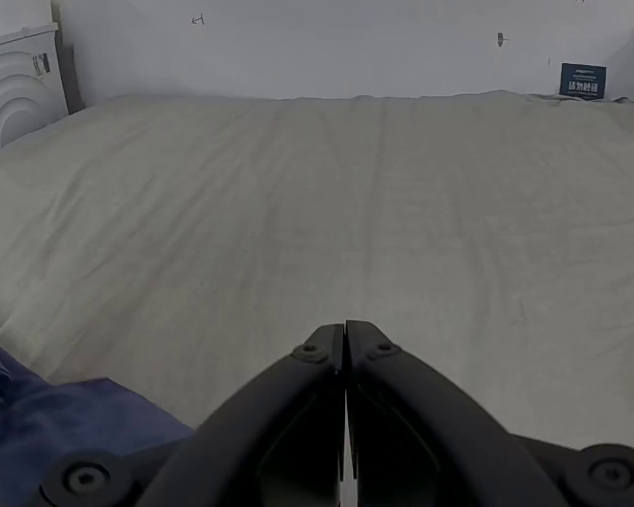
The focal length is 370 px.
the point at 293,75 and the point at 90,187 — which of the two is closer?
the point at 90,187

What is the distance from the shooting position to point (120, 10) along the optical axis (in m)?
1.008

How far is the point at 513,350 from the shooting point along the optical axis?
0.287m

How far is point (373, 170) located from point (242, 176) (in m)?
0.210

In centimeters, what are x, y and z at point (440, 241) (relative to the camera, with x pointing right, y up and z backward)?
(14.1, 1.0, -41.0)

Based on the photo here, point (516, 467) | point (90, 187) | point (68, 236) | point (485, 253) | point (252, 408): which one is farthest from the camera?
point (90, 187)

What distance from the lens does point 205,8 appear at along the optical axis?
969 millimetres

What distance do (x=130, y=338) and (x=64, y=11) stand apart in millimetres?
1476

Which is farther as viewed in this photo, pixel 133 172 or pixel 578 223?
pixel 133 172

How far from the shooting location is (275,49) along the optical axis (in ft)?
3.343

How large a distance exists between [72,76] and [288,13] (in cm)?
96.9

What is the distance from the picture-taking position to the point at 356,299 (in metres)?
0.355

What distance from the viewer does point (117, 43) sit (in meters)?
1.086

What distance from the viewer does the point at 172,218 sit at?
0.485 m

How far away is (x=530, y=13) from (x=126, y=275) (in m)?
1.183

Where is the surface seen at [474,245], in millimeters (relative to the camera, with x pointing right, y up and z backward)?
(179, 4, -399)

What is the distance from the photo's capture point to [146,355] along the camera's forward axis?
313 mm

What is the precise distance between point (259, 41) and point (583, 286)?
108.4 centimetres

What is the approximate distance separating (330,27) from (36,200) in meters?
0.898

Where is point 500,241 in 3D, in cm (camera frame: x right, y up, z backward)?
(21.2, 0.6, -39.9)

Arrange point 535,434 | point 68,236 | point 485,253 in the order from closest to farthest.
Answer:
point 535,434 → point 485,253 → point 68,236

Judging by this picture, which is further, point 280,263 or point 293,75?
point 293,75

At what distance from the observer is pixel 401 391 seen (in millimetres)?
77
